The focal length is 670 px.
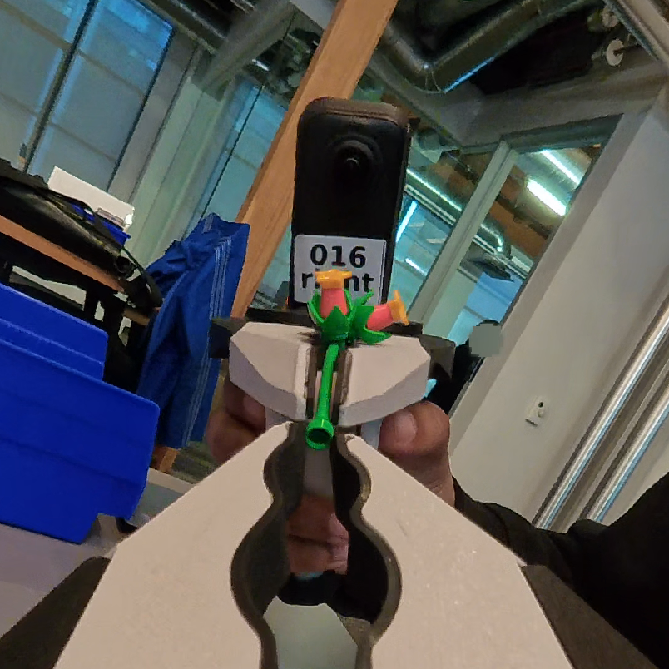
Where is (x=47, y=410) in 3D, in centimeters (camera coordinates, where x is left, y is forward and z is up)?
(15.5, 36.3, -4.5)

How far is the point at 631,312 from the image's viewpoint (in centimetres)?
338.3

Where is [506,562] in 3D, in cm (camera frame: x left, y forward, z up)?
(-2.5, 9.0, -3.3)

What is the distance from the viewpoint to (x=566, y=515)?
319.5 cm

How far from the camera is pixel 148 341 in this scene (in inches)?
84.05

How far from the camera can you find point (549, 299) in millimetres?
3281

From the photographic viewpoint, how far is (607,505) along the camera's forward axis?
9.874 ft

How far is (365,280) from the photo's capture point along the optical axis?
31.1 cm

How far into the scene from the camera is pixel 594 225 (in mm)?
3288

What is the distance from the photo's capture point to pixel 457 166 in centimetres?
534.5

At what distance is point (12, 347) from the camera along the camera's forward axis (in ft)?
1.143
